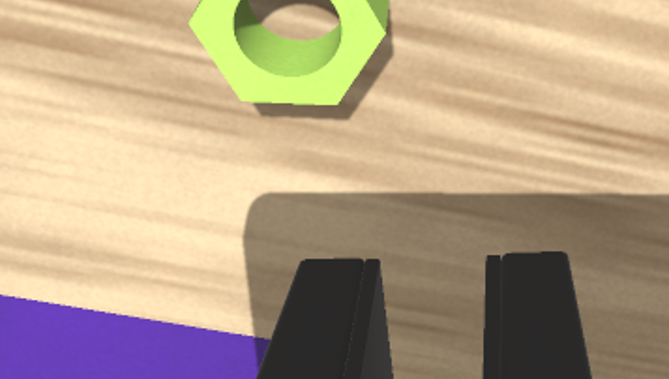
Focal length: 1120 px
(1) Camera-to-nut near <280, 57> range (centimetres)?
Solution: 13.6
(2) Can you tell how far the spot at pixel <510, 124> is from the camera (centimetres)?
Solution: 14.4
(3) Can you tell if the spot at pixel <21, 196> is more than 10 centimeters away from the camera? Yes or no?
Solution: Yes
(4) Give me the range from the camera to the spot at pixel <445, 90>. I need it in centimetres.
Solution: 14.3
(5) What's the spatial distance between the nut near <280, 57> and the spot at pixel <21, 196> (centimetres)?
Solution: 4.3
